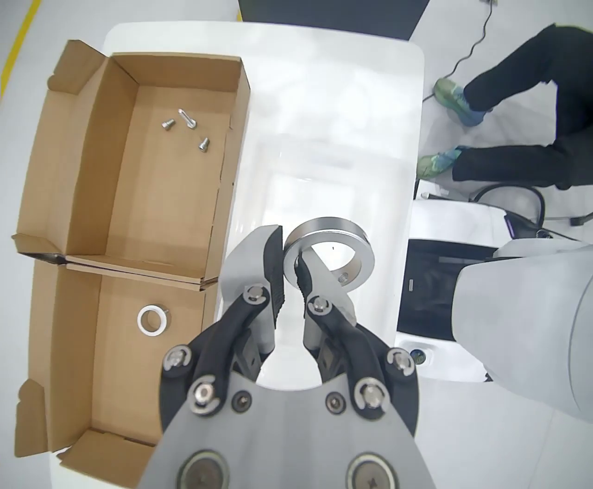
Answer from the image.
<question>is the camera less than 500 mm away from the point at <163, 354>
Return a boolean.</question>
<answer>true</answer>
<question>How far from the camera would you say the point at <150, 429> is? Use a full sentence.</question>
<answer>The point at <150, 429> is at a depth of 349 mm.</answer>
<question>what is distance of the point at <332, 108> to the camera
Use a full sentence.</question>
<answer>The point at <332, 108> is at a depth of 361 mm.</answer>
